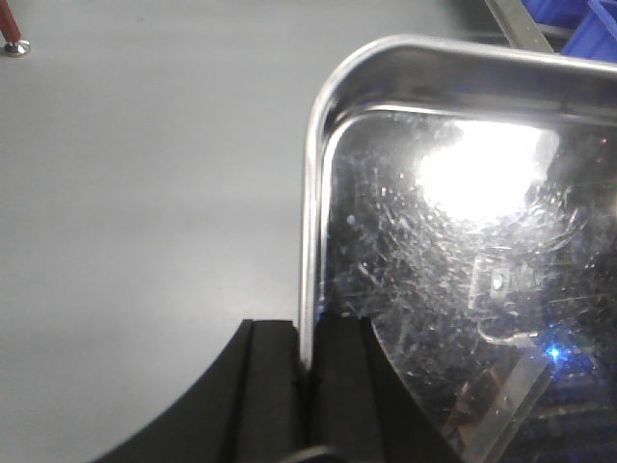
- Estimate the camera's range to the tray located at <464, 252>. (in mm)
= 195
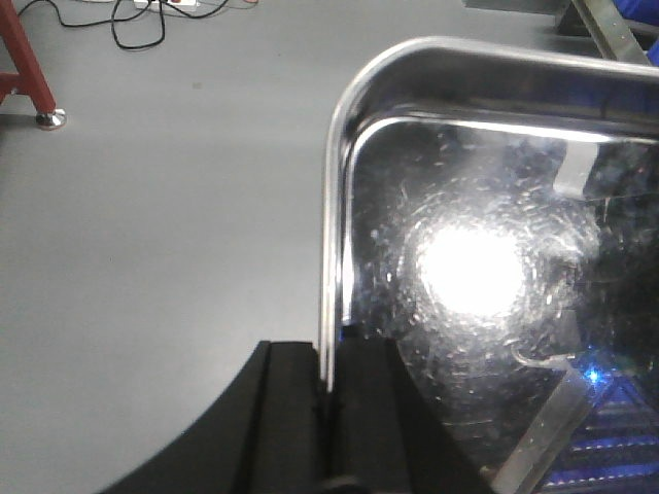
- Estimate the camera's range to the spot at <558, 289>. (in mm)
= 231
